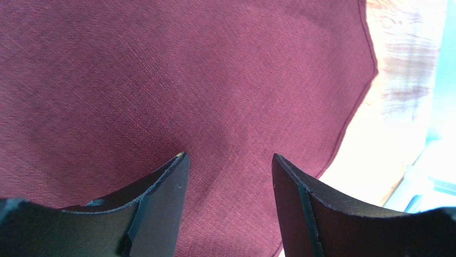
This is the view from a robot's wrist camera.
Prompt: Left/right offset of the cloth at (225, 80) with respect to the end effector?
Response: left 4 mm

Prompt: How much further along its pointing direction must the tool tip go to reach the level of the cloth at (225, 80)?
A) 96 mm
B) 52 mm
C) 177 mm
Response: B

